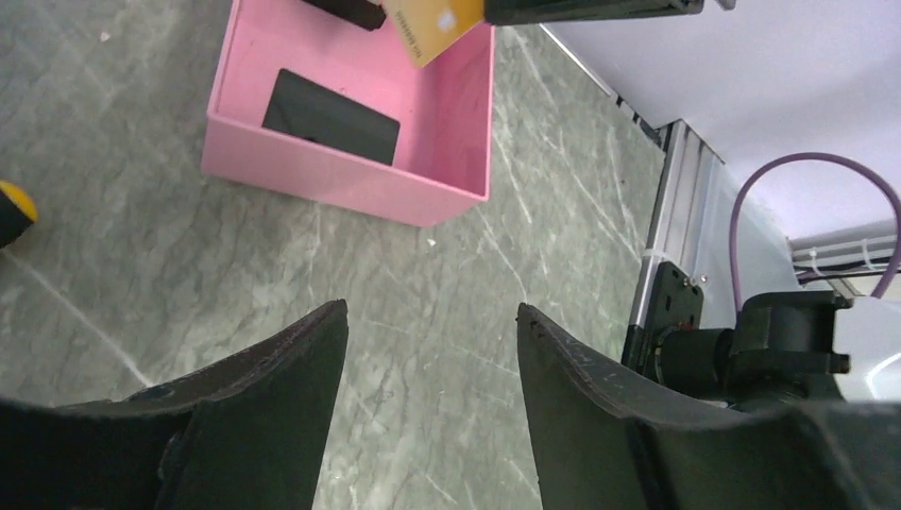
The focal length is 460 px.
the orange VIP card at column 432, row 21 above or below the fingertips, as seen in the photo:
Above
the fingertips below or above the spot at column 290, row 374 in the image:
Above
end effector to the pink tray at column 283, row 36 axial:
21.7 centimeters
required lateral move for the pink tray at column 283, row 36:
Left
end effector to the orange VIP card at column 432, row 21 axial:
13.7 centimeters
